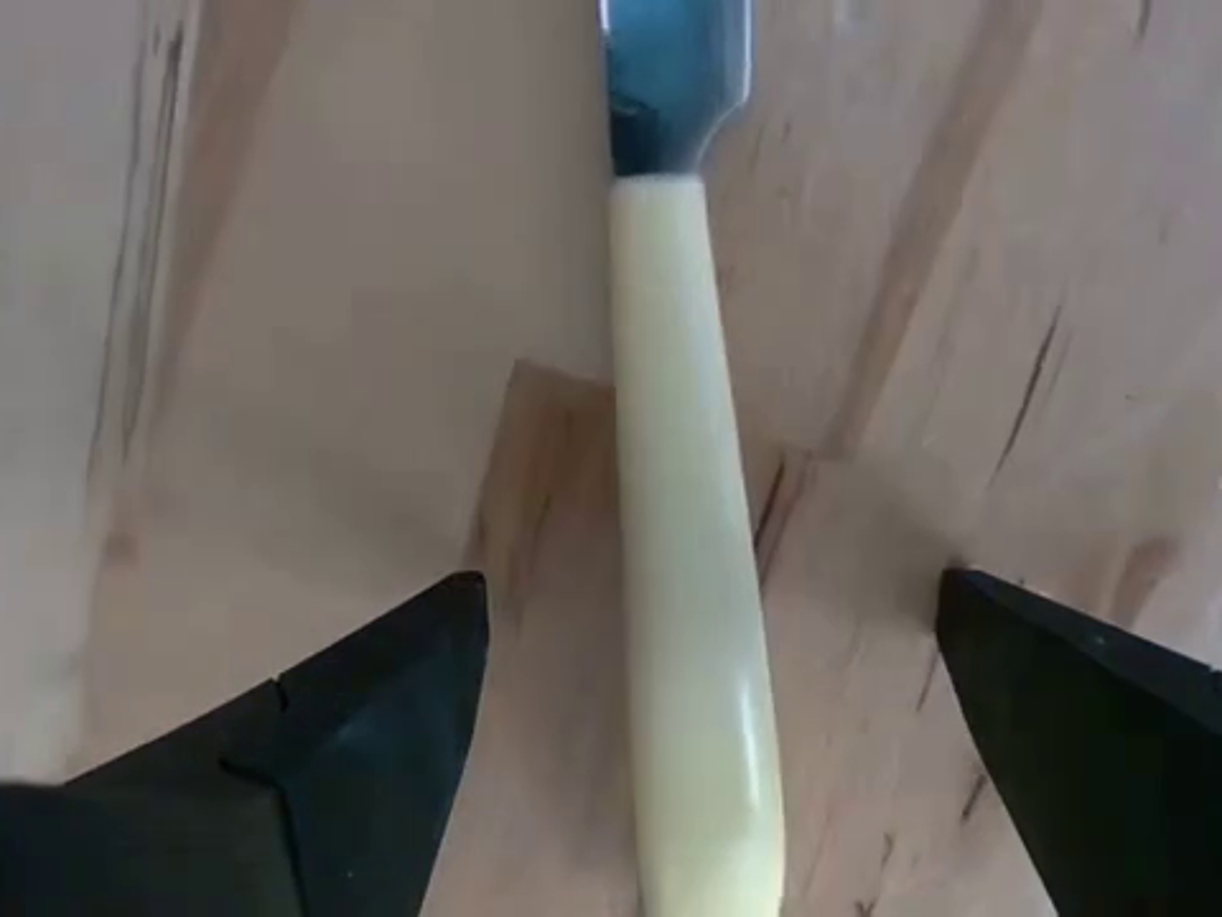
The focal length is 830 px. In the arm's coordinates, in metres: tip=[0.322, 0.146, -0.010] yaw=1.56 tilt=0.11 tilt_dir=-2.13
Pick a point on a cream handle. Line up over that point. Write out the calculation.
Cream handle: pixel (688, 635)
Where the gripper would land: (729, 601)
Error right in the picture ≈ -0.005 m
Error up in the picture ≈ 0.002 m
Picture right, in the arm's axes = (cos(yaw), sin(yaw)) = (cos(1.56), sin(1.56)) = (0.011, 1.000)
Picture up, in the arm's axes = (-sin(yaw), cos(yaw)) = (-1.000, 0.011)
Move = error right × picture right + error up × picture up = -0.005 × (0.011, 1.000) + 0.002 × (-1.000, 0.011) = (-0.002, -0.005) m
Target = tip + move = (0.322, 0.146) + (-0.002, -0.005) = (0.320, 0.141) m
Length of the move = √((-0.002)² + (-0.005)²) = 0.005 m
Lined up before the move (within 0.02 m)? 0.005 < 0.02, so yes
